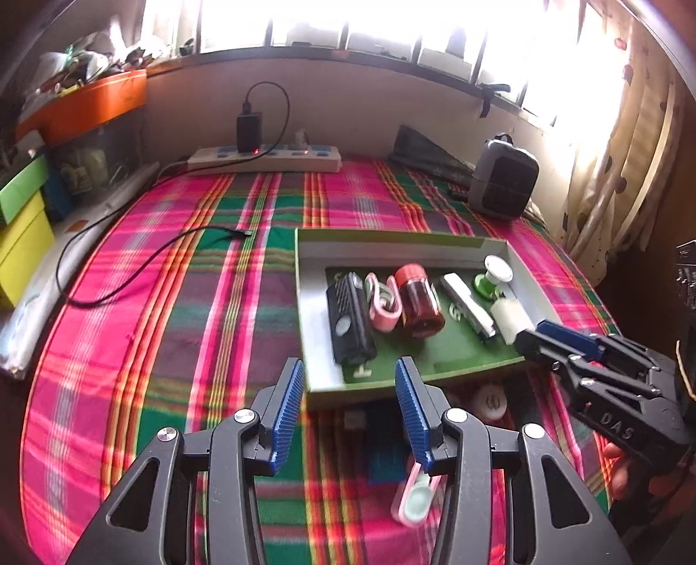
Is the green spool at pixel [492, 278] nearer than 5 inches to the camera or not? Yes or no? No.
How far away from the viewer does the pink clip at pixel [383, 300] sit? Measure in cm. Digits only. 21
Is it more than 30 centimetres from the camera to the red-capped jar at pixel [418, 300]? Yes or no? No.
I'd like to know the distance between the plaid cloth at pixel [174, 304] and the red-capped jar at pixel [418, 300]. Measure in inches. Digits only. 8
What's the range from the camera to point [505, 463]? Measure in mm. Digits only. 61
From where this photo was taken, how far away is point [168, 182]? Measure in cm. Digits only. 34
